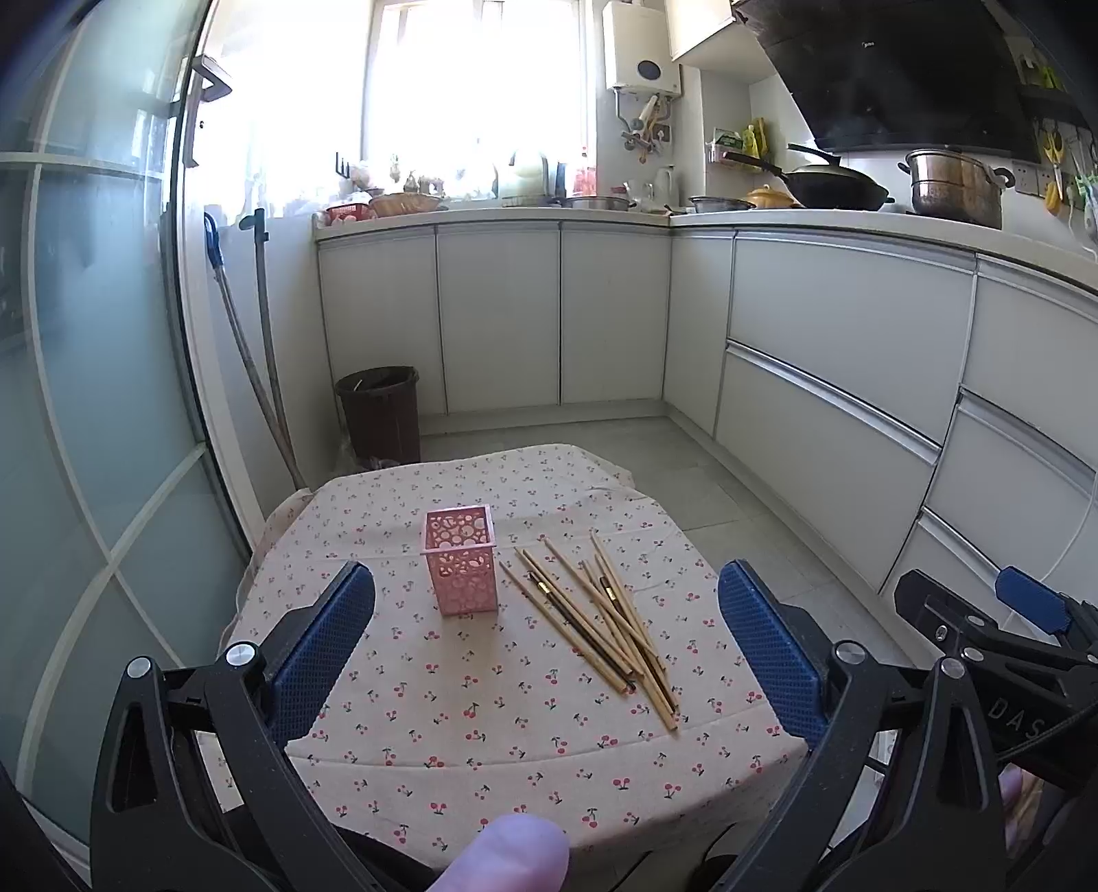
Prompt: Considering the location of the black wok at (x=834, y=186), what displacement along the camera's left/right, up/down and forward/back would the dark brown waste bin at (x=379, y=412) need to reach it? (Unit: inches) Count right and down and forward as positive.
Response: +49.3, -24.0, -13.5

Prompt: Which way must the black wok at (x=834, y=186) move to reach the white base cabinets at (x=498, y=316), left or right?
Response: left

Prompt: Is the white base cabinets at (x=498, y=316) too wide to be grasped by fingers that can open only to 40 inches? Yes or no?
Response: No

